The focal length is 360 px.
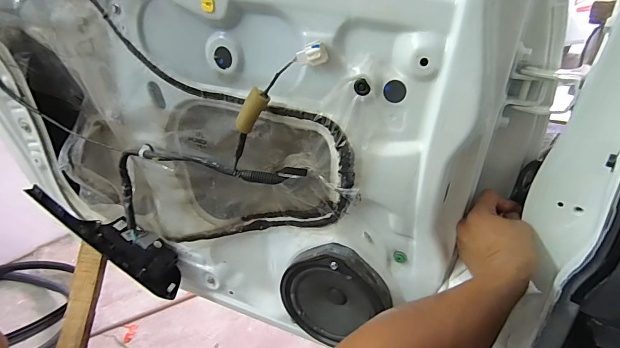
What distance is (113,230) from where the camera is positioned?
644 millimetres

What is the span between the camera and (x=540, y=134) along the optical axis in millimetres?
443

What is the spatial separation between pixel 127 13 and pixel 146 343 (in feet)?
3.203

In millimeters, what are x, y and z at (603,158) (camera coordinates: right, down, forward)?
(282, -14, 346)

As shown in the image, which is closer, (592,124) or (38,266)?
(592,124)

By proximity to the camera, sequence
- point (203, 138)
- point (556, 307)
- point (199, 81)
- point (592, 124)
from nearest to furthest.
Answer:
point (592, 124), point (556, 307), point (199, 81), point (203, 138)

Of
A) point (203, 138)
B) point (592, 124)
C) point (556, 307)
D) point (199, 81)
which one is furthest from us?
point (203, 138)

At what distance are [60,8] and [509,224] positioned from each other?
69.7 centimetres

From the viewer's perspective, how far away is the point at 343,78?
1.344ft

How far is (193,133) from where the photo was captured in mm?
566

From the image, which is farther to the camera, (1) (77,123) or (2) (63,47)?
(1) (77,123)

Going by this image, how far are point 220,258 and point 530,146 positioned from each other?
0.526 meters

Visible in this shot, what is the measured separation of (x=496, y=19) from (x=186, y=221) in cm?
55.4

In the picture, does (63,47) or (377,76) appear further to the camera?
(63,47)

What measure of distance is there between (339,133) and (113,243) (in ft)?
1.571

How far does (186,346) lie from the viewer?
1.071m

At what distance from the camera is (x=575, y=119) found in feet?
1.190

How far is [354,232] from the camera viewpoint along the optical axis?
0.478 m

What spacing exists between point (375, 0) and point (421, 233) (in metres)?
0.269

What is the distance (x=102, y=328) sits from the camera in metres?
1.134

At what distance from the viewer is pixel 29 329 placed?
44.39 inches

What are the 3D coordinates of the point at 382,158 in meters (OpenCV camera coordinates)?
(0.084, -0.017, 0.416)

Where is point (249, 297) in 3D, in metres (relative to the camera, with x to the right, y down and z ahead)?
(-0.114, 0.234, 0.670)
